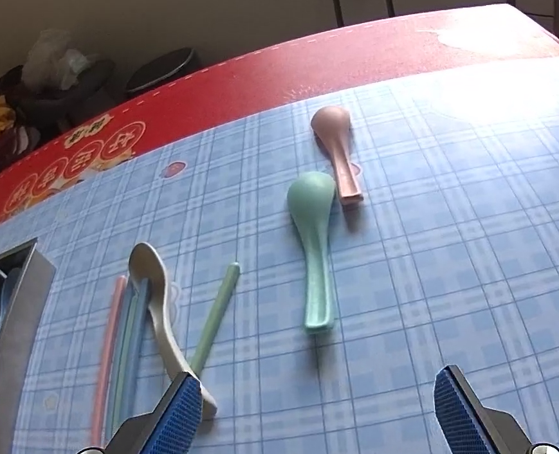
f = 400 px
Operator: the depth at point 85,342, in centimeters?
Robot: I'd estimate 27.9 cm.
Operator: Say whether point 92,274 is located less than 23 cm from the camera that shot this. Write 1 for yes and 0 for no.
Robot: 0
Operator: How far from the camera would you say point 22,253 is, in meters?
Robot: I'd estimate 0.340 m.
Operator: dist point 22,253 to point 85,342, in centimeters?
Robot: I'd say 13.8 cm.
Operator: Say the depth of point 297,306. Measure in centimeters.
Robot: I'd say 23.8 cm.
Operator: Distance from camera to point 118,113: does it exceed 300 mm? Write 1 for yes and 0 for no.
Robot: 1
